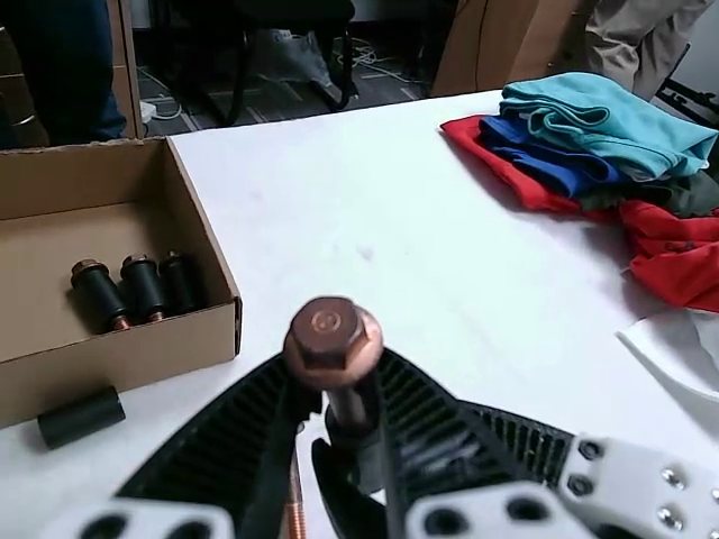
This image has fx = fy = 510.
(1) The loose sleeve located at (81, 418) is how far from the camera? Reply in plain English.
Solution: Relative to the camera, the loose sleeve located at (81, 418) sits at a depth of 251 mm.
(2) The bolt located at (333, 336) is how far from the camera? Reply in plain English.
Solution: Relative to the camera, the bolt located at (333, 336) sits at a depth of 106 mm.
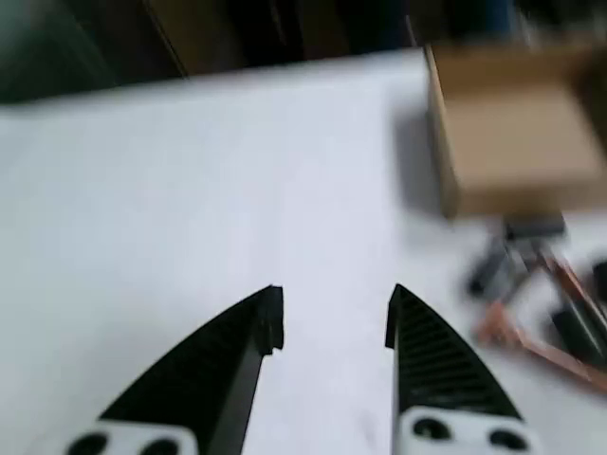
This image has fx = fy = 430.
(3) The box located at (517, 141) is how far from the camera? Reply in plain English.
Solution: Relative to the camera, the box located at (517, 141) sits at a depth of 329 mm.
(4) The spot at pixel (510, 197) is how far from the camera? Reply in plain English.
Solution: Relative to the camera, the spot at pixel (510, 197) sits at a depth of 279 mm.
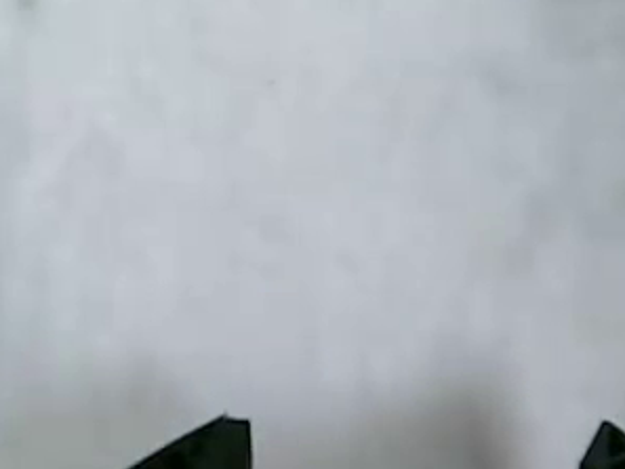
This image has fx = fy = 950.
(5) The spot at pixel (38, 442) is how far from the camera? Reply in plain English.
Solution: Relative to the camera, the spot at pixel (38, 442) sits at a depth of 148 mm.
(6) The spot at pixel (413, 123) is how far from the camera? Reply in plain English.
Solution: Relative to the camera, the spot at pixel (413, 123) sits at a depth of 155 mm.
